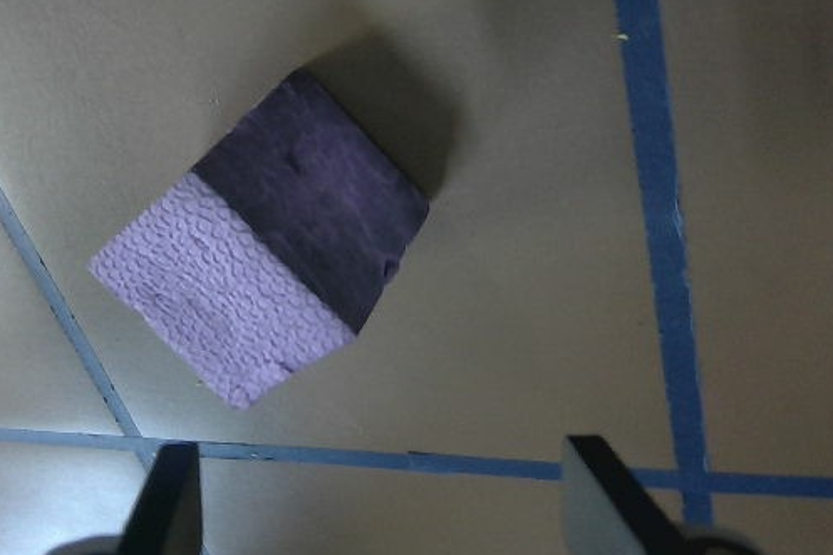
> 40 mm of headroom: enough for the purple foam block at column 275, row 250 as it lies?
No.
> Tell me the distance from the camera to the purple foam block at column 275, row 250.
About 176 mm.
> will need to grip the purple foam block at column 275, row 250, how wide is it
About 52 mm.
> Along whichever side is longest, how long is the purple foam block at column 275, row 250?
About 79 mm.
